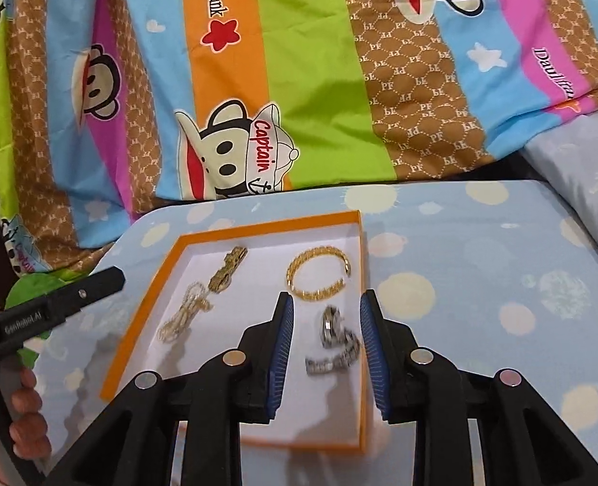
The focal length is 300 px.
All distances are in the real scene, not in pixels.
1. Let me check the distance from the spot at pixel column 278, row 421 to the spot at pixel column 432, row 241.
20.4 centimetres
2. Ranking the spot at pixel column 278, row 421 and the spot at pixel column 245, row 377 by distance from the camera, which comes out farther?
The spot at pixel column 278, row 421
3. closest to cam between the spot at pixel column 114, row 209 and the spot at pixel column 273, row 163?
The spot at pixel column 273, row 163
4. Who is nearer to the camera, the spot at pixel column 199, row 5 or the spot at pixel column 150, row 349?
The spot at pixel column 150, row 349
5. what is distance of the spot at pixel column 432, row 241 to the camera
25.8 centimetres
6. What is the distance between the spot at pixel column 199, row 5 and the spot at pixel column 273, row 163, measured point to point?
33.7 centimetres
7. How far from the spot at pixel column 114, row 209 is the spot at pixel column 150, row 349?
47.6 centimetres
